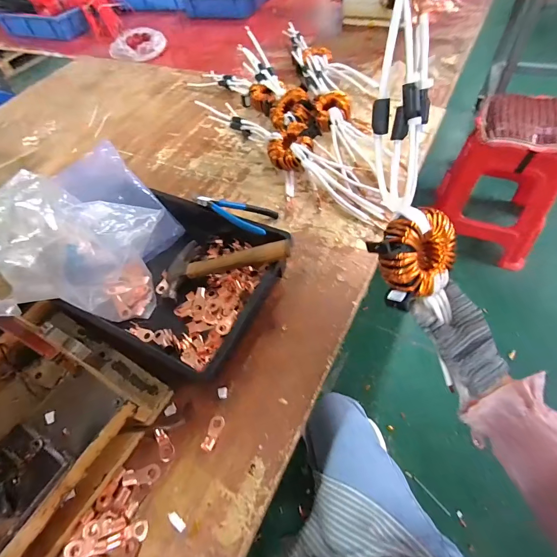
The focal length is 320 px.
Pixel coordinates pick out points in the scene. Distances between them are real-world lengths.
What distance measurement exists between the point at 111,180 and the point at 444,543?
0.758 m

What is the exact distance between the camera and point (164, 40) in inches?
40.87

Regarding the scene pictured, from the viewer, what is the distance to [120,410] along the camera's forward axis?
0.358 meters

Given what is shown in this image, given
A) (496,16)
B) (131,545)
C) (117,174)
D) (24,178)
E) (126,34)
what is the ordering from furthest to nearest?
1. (496,16)
2. (126,34)
3. (117,174)
4. (24,178)
5. (131,545)

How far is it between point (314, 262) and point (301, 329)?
0.119 metres

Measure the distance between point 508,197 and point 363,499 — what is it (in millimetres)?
1322

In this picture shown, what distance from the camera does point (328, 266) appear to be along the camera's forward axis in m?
0.525

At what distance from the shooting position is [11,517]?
11.50 inches

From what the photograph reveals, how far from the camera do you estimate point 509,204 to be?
1.354m

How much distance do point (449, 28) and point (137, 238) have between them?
40.04 inches

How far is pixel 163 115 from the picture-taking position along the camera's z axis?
2.708 ft

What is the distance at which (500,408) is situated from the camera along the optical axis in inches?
12.78

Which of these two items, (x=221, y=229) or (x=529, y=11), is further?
(x=529, y=11)

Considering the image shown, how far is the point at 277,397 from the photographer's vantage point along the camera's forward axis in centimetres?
42.2

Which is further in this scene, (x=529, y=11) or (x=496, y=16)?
(x=496, y=16)

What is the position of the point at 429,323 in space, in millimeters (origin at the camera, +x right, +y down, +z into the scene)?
(169, 51, 364)

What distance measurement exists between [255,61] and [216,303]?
1.986 ft

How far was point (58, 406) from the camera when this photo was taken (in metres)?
0.365

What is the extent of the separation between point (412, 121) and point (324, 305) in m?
0.269

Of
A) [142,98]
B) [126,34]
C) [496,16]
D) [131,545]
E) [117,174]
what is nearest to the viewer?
[131,545]

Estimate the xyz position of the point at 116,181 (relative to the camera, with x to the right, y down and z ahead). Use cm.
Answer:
(-28.0, -16.9, 56.3)

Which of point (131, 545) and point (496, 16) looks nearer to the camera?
point (131, 545)

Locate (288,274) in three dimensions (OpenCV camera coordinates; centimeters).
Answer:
(1.6, -0.7, 52.6)
